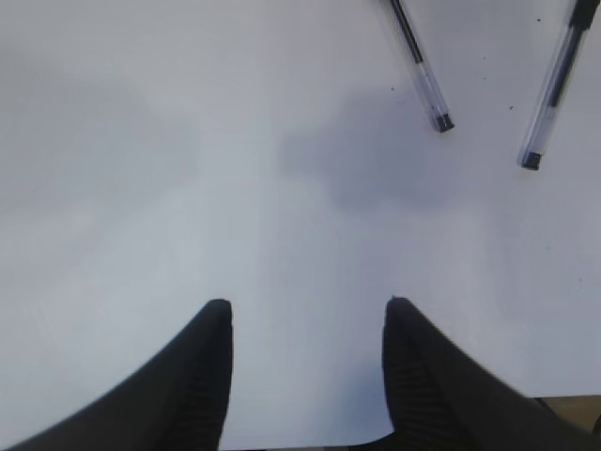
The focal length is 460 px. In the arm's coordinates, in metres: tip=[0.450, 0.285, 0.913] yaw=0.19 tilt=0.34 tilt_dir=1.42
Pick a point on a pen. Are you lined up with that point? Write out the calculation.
Pen: at (549, 98)
Spot straight below the gripper: (277, 254)
Offset right in the image ≈ 0.155 m
Offset up in the image ≈ 0.088 m
Image right, in the arm's axes = (cos(yaw), sin(yaw)) = (cos(0.19), sin(0.19)) = (0.982, 0.189)
Image up, in the arm's axes = (-sin(yaw), cos(yaw)) = (-0.189, 0.982)
Move = offset right · image right + offset up · image up = 0.155 · (0.982, 0.189) + 0.088 · (-0.189, 0.982) = (0.136, 0.116) m
Goal = tip + move = (0.450, 0.285) + (0.136, 0.116) = (0.586, 0.401) m
Distance to move = √(0.136² + 0.116²) = 0.179 m
Lined up (within 0.02 m)? 0.179 ≥ 0.02, so no
